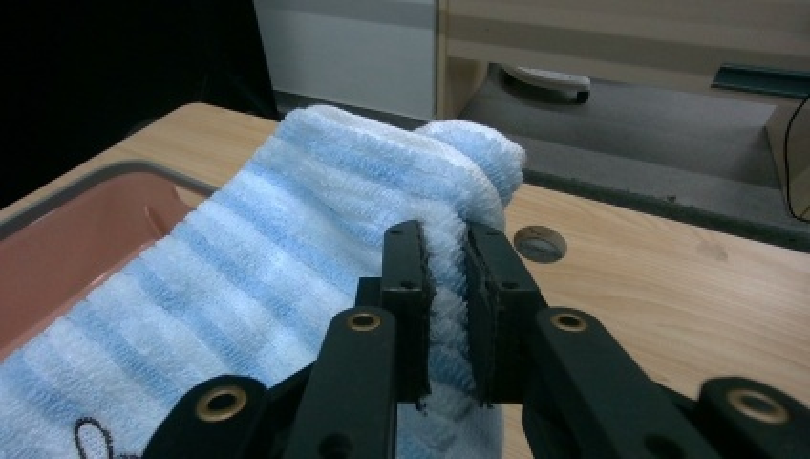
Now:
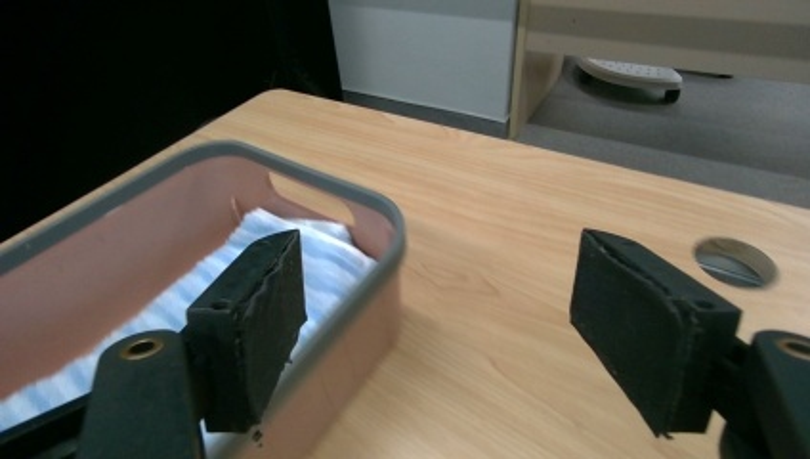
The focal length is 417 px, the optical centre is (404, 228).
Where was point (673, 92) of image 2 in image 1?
[583, 94]
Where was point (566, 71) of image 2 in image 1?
[492, 74]
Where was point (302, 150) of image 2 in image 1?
[216, 160]
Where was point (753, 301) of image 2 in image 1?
[546, 272]
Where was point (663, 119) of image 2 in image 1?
[575, 118]
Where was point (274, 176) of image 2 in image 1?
[179, 190]
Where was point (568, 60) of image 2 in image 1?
[493, 64]
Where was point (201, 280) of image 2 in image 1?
[118, 275]
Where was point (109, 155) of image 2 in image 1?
[30, 160]
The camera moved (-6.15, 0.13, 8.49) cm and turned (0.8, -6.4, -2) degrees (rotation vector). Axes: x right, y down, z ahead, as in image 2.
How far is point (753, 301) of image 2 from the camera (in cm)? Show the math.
In image 1: (546, 272)
Lens distortion: small
With the camera's turn undone = (546, 272) rotated by (-0.8, 6.4, 2) degrees = (599, 286)
Shift in x = 599 − 753 = -154 px
Pixels from centre = 599 − 404 = 195 px
Depth = (focal length × move right − pixels from centre × move ahead) ÷ shift = (417 × (-6.15) − 195 × 8.49) ÷ (-154) = (-2564.55 − 1655.55) ÷ (-154) = -4220.1 ÷ (-154) = 27.4 cm
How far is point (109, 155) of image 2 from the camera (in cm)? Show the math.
In image 1: (30, 160)
Lens distortion: small
With the camera's turn undone = (30, 160) rotated by (-0.8, 6.4, 2) degrees = (110, 160)
Shift in y = 160 − 155 = 5 px, too small to triangulate
Depth by eye ≈ 124.6 cm
